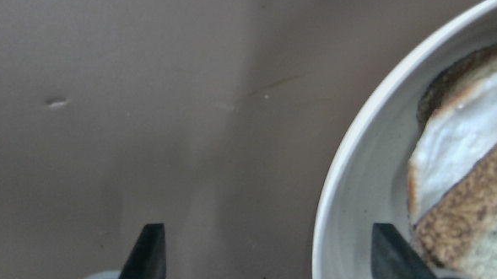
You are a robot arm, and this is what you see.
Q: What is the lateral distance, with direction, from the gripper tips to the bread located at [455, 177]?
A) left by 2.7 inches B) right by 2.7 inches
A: B
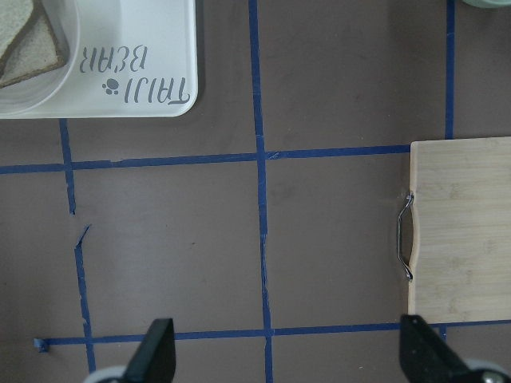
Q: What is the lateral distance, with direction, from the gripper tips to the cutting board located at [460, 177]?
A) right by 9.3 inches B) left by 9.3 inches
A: A
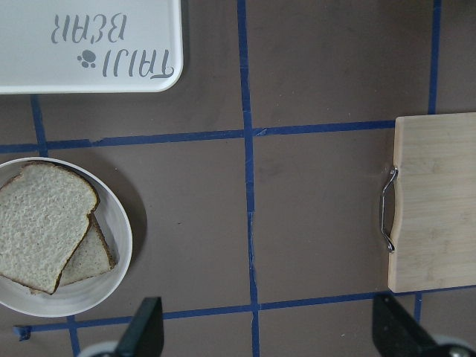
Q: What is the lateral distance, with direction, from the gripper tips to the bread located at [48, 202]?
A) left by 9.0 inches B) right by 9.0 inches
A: A
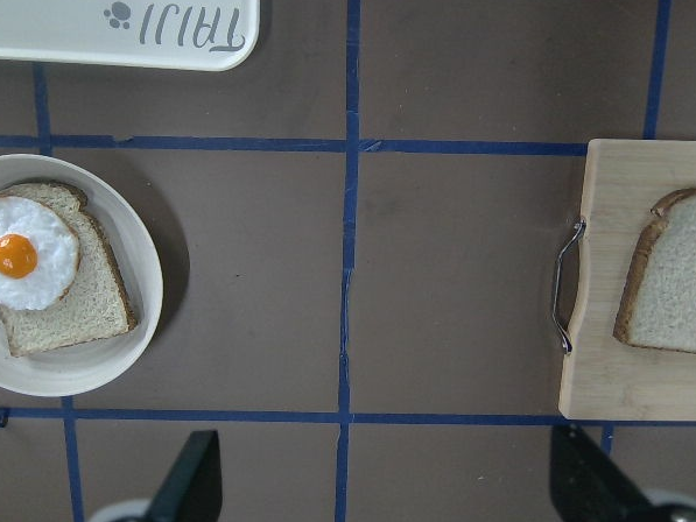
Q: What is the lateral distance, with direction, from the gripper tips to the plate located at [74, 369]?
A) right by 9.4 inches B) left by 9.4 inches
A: B
